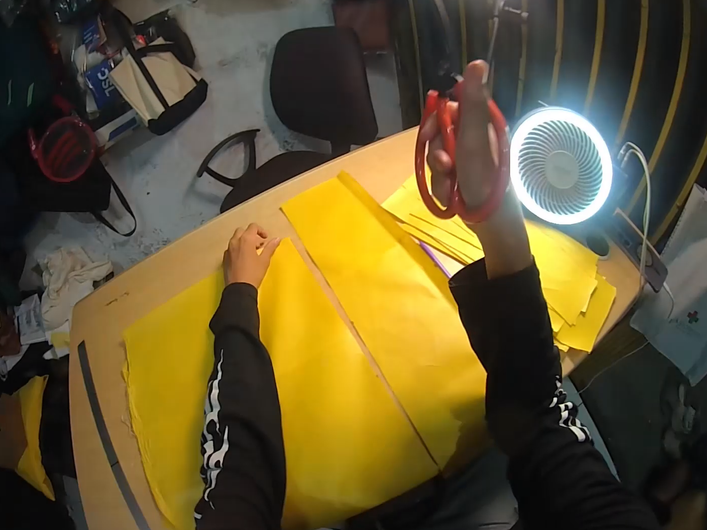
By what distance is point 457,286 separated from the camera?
29.3 cm

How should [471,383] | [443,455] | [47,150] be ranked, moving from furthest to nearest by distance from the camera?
[47,150] → [471,383] → [443,455]

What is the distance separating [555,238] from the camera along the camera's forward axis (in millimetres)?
424

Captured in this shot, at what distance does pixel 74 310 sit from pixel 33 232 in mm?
836

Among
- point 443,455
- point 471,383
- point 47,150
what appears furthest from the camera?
point 47,150

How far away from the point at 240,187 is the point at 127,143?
19.12 inches

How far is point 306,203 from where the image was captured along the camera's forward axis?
22.49 inches

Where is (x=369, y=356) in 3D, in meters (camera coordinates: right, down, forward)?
(0.023, 0.119, 0.392)

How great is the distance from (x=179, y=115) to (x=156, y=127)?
0.10 metres

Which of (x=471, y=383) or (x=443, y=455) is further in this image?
(x=471, y=383)

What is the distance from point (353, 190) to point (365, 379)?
0.35 meters

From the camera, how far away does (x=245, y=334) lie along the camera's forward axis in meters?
0.38

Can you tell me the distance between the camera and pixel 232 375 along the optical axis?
341 millimetres

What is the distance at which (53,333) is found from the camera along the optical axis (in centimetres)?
87.8

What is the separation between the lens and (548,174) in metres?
0.41

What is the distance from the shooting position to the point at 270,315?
44.0 centimetres

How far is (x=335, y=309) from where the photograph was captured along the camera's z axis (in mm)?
439

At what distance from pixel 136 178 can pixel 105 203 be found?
0.16m

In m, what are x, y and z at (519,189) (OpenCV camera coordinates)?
(0.279, -0.125, 0.451)

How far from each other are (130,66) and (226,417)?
3.161 ft

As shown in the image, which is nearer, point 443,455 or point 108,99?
point 443,455

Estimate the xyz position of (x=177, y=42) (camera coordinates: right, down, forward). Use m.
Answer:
(-0.533, -0.733, 0.685)

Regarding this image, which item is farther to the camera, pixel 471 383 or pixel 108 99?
pixel 108 99
